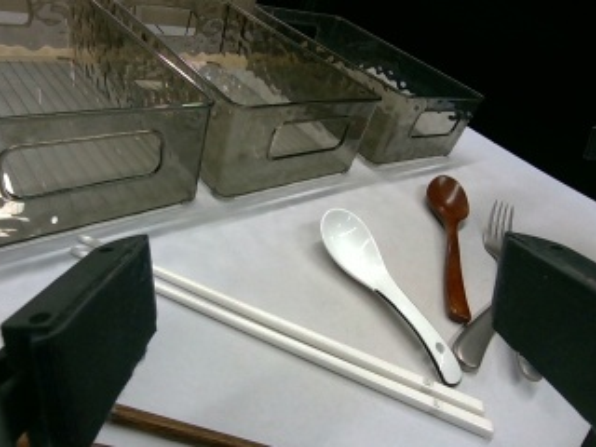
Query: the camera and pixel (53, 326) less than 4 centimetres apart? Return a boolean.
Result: false
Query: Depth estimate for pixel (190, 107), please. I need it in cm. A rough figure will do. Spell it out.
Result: twenty-four centimetres
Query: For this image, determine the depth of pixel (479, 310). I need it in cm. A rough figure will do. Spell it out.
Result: twenty-nine centimetres
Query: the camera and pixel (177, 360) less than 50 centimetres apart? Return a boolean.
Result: true
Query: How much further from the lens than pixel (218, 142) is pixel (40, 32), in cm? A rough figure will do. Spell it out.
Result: ten centimetres
